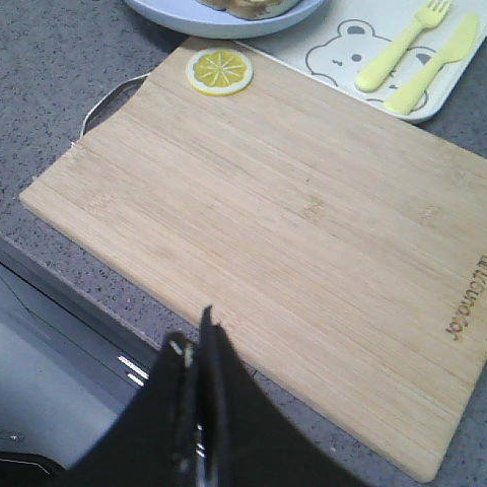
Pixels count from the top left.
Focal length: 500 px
Query: What would you say the width of the yellow lemon is?
Result: 2.3 in
